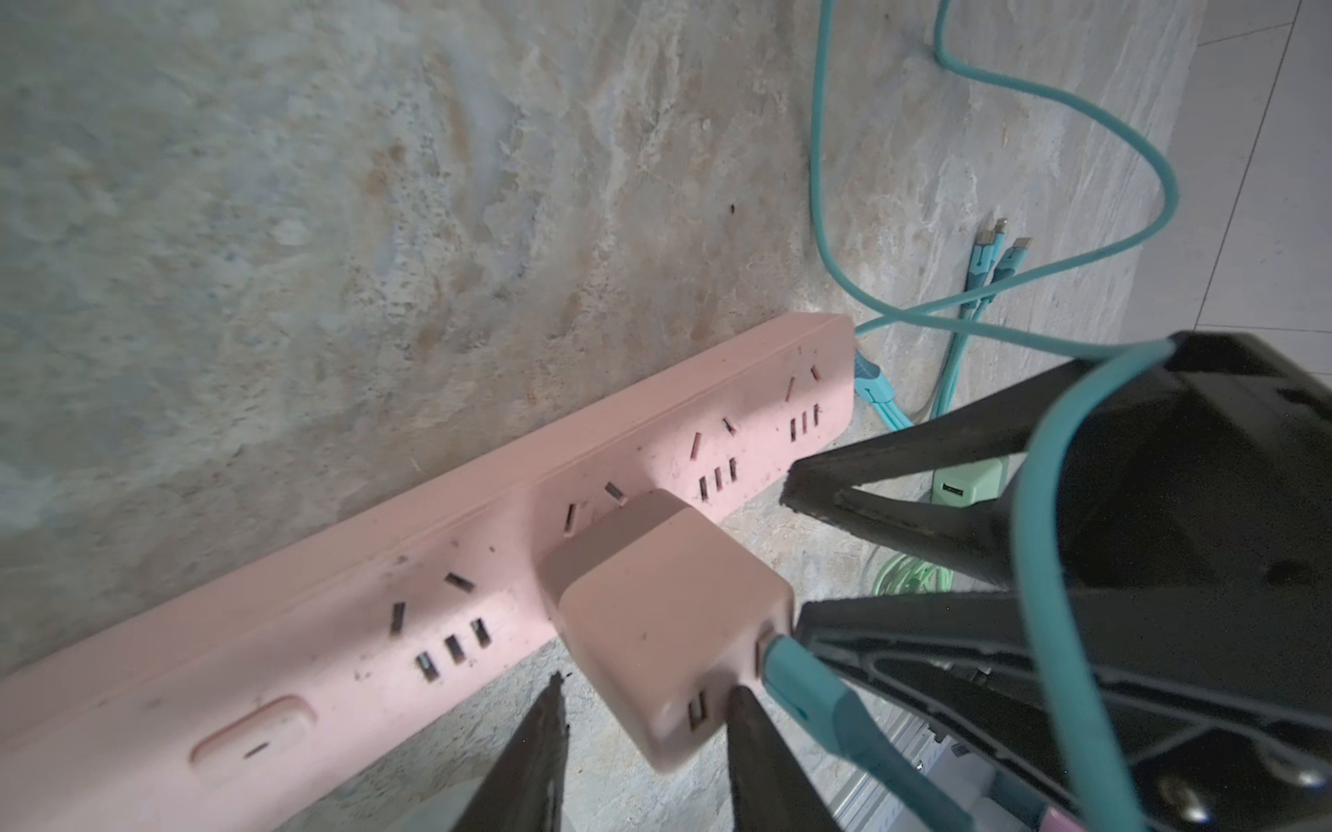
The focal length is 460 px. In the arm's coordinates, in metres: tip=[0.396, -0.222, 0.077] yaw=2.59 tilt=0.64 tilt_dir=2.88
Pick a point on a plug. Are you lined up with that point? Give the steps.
Plug: pixel (663, 602)
Spot straight below the gripper: (646, 700)
Gap right in the picture ~ 0.006 m
Gap up in the picture ~ 0.018 m
Picture right, in the arm's axes = (cos(yaw), sin(yaw)) = (cos(2.59), sin(2.59)) = (-0.852, 0.524)
Picture up, in the arm's axes = (-sin(yaw), cos(yaw)) = (-0.524, -0.852)
Move = gap right * picture right + gap up * picture up = 0.006 * (-0.852, 0.524) + 0.018 * (-0.524, -0.852) = (-0.015, -0.012) m
Goal = tip + move = (0.396, -0.222) + (-0.015, -0.012) = (0.381, -0.234) m
Length of the move = sqrt((-0.015)**2 + (-0.012)**2) = 0.019 m
Lined up (within 0.02 m)? 0.019 < 0.02, so yes
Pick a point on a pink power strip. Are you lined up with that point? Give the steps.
Pink power strip: pixel (205, 717)
Spot straight below the gripper: (646, 700)
Gap right in the picture ~ -0.069 m
Gap up in the picture ~ 0.009 m (measured parallel to the ground, though from here the point appears below the landing spot)
Picture right, in the arm's axes = (cos(yaw), sin(yaw)) = (cos(2.59), sin(2.59)) = (-0.852, 0.524)
Picture up, in the arm's axes = (-sin(yaw), cos(yaw)) = (-0.524, -0.852)
Move = gap right * picture right + gap up * picture up = -0.069 * (-0.852, 0.524) + 0.009 * (-0.524, -0.852) = (0.054, -0.044) m
Goal = tip + move = (0.396, -0.222) + (0.054, -0.044) = (0.450, -0.266) m
Length of the move = sqrt(0.054**2 + (-0.044)**2) = 0.070 m
Lined up (within 0.02 m)? 0.070 >= 0.02, so no
